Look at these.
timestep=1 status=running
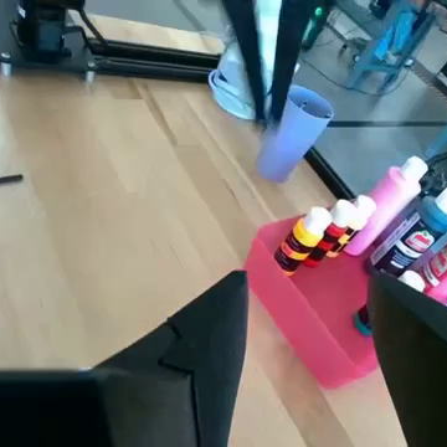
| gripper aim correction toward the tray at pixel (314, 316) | Right 2.7 centimetres, down 17.0 centimetres |
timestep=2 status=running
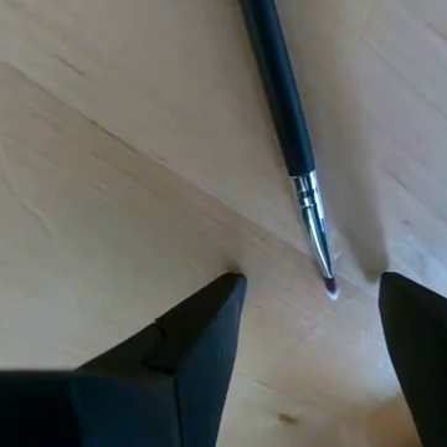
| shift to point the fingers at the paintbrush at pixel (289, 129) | Left 0.7 centimetres, up 4.4 centimetres |
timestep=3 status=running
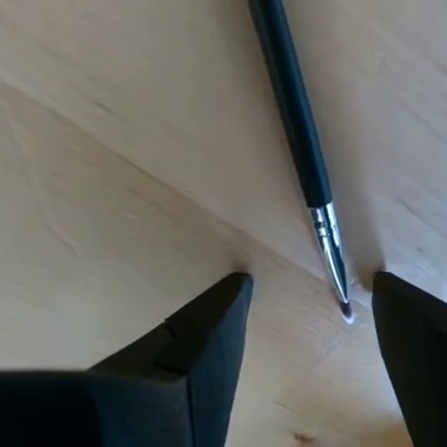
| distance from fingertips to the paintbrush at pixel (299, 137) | 4.3 centimetres |
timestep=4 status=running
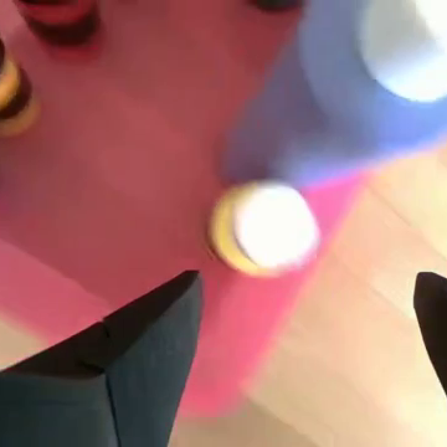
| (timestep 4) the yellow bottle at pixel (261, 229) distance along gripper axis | 2.2 centimetres |
